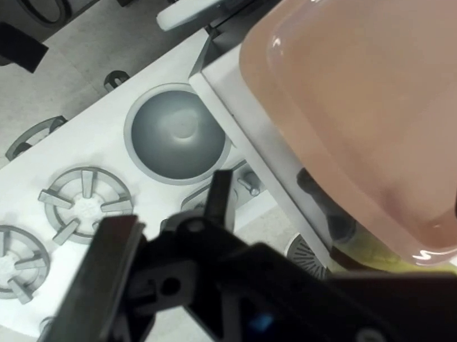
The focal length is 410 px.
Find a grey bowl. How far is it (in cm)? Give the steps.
Position in the image: (177, 144)
Edge pixels: (141, 95), (202, 179)
Apparent size = √((202 − 141)² + (179 − 95)²) = 104 px
Physical size ≈ 15.8 cm
Distance = focal length × physical size / apparent size = 410 × 15.8 / 104 = 62.3 cm
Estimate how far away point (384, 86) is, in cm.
18.2
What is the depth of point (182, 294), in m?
0.115
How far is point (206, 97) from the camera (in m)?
0.235
